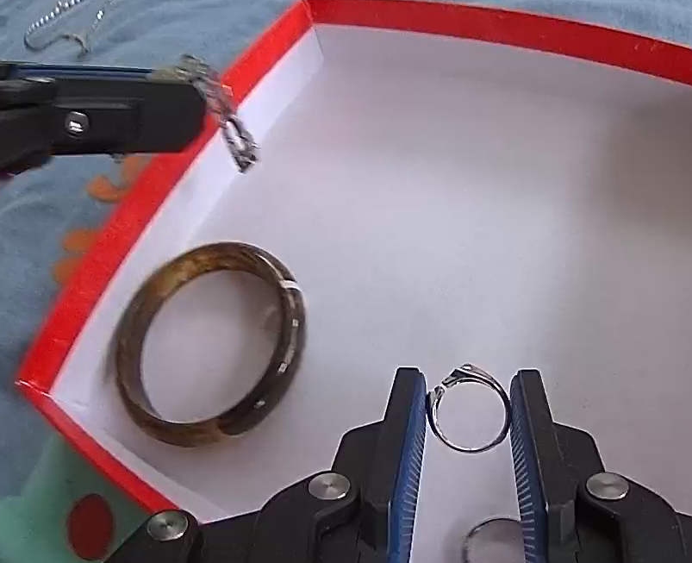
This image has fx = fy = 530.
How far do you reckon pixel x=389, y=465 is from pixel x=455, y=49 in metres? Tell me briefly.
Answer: The real-world distance between pixel x=389, y=465 and pixel x=455, y=49 is approximately 0.179 metres.
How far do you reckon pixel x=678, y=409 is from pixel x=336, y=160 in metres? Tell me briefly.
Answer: The real-world distance between pixel x=678, y=409 and pixel x=336, y=160 is approximately 0.157 metres.
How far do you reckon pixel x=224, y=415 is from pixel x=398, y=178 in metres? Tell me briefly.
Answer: The real-world distance between pixel x=224, y=415 and pixel x=398, y=178 is approximately 0.108 metres.
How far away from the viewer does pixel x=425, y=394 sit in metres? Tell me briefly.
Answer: In camera coordinates, pixel x=425, y=394 has a depth of 0.115 metres.
